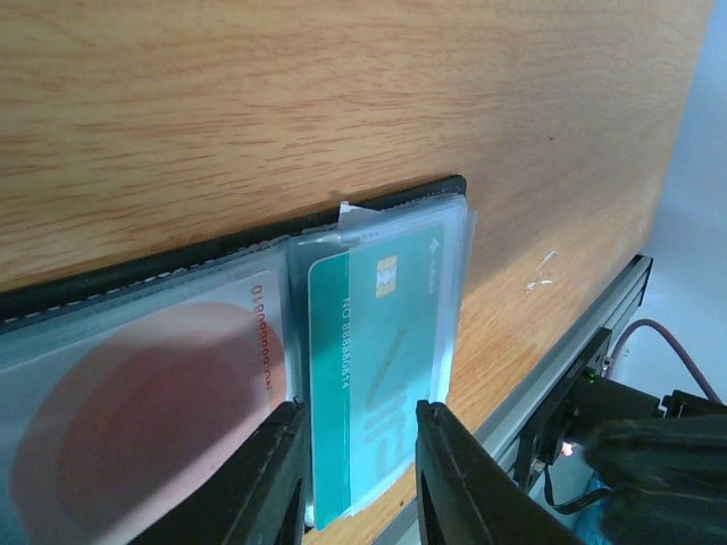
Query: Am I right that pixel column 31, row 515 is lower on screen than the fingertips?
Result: yes
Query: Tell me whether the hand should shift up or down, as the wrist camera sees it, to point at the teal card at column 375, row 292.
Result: up
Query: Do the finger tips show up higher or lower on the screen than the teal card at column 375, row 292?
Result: lower
